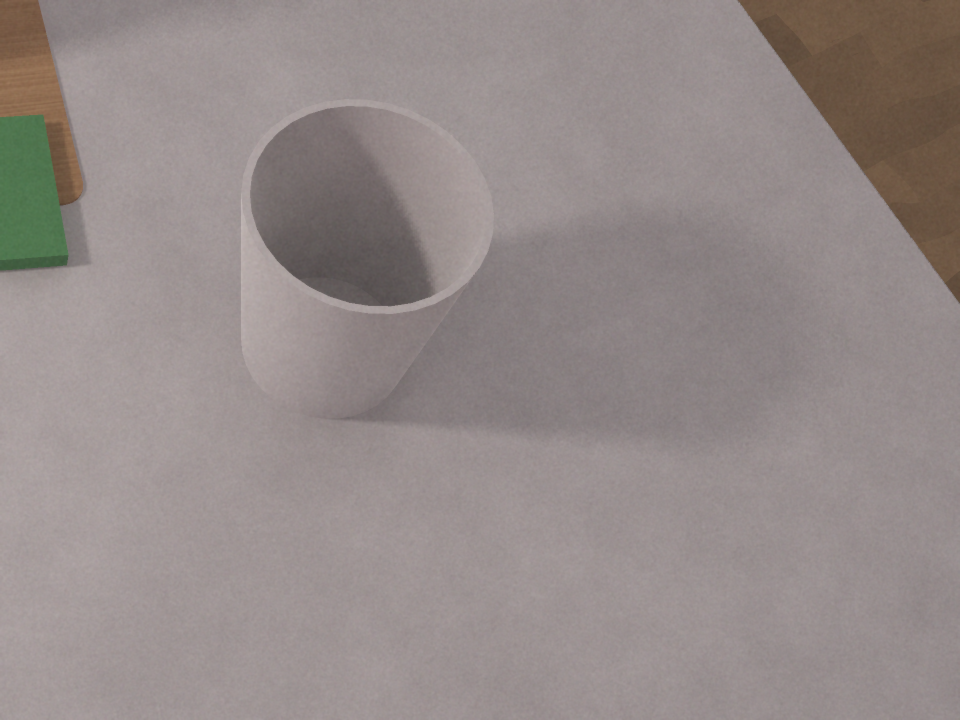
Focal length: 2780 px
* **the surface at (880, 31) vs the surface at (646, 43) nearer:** The surface at (646, 43)
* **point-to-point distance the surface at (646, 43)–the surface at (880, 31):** 105 centimeters
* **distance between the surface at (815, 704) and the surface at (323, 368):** 22 centimeters
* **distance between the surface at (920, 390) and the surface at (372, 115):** 26 centimeters
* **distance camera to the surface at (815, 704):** 102 centimeters
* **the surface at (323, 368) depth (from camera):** 99 centimeters
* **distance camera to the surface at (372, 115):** 99 centimeters
